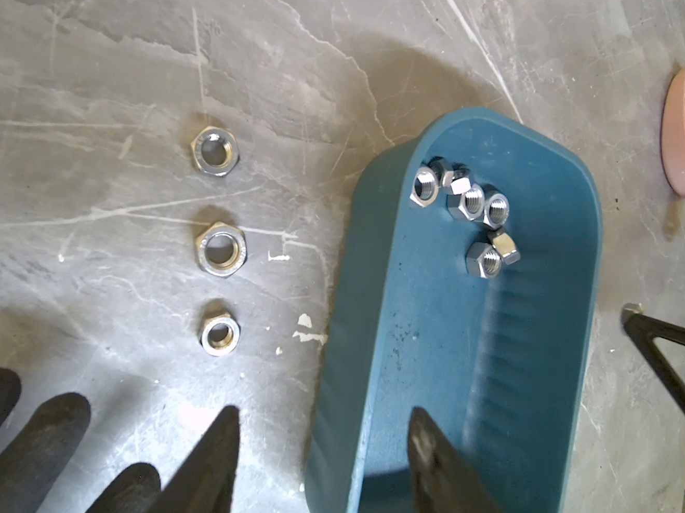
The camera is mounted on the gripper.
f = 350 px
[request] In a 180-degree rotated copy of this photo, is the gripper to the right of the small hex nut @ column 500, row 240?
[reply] yes
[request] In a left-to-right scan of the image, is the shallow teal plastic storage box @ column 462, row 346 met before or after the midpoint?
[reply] after
